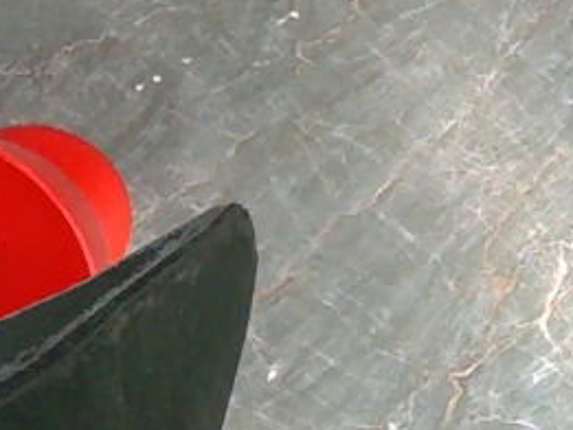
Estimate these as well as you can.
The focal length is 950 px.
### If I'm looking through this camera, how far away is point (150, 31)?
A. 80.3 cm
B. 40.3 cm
B.

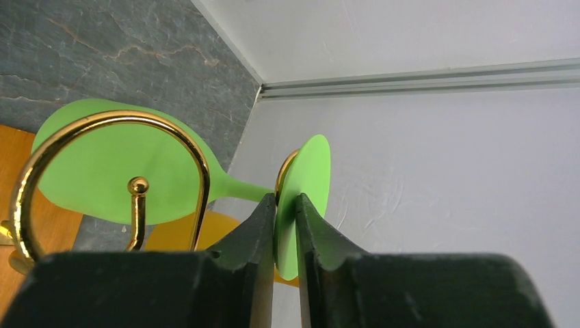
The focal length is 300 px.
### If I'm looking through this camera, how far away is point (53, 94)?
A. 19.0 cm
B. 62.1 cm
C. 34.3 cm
C.

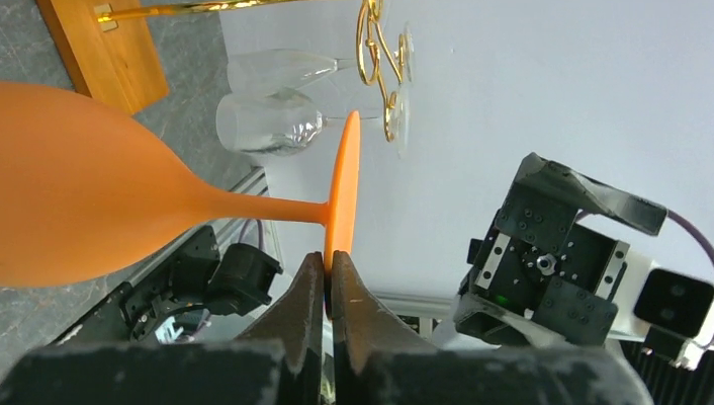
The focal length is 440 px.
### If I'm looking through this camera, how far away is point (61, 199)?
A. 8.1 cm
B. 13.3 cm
B.

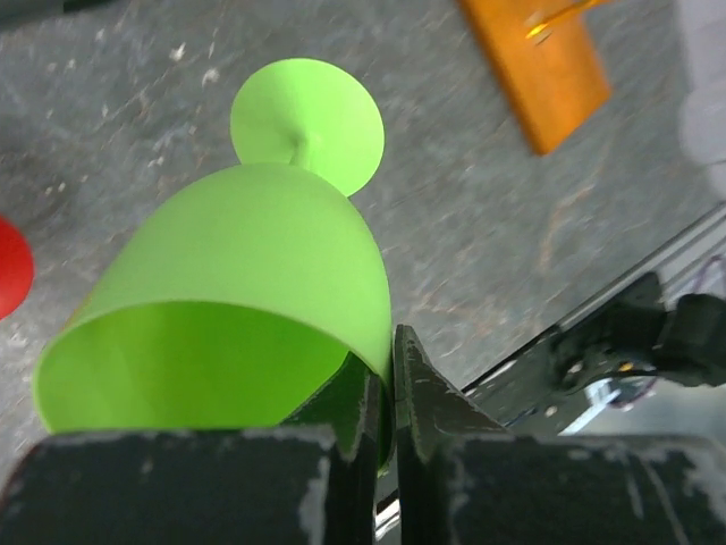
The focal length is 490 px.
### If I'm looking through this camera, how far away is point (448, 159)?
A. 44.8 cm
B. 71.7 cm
A.

